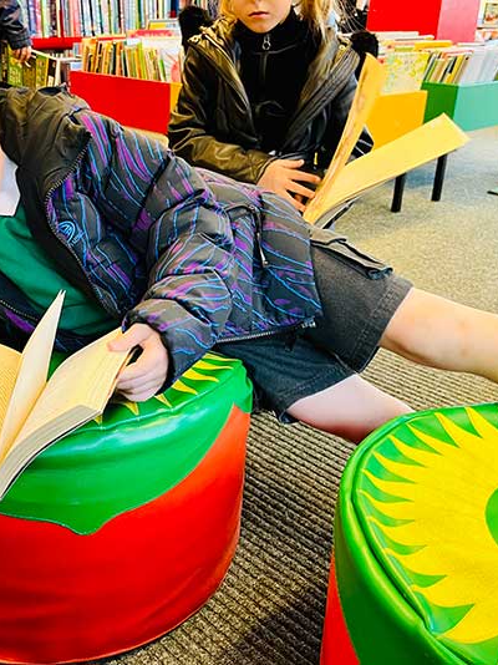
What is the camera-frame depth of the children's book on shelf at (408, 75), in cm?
250.0
